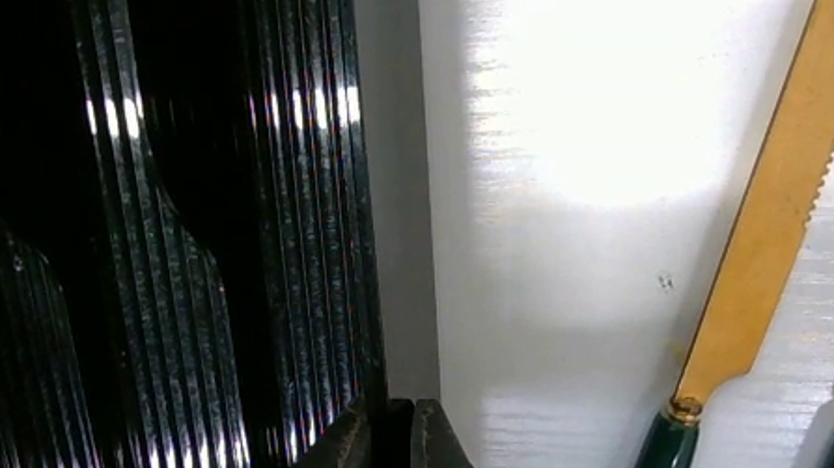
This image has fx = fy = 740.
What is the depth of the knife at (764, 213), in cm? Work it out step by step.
Physical size ≈ 1.4 cm
Edge pixels: (740, 204), (805, 229)
Size in pixels = √((805 - 740)² + (229 - 204)²) = 70 px
Depth = focal length · physical size / size in pixels = 740 · 1.4 / 70 = 14.8 cm
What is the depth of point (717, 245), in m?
0.154
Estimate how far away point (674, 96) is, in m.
0.148
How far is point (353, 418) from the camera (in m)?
0.129
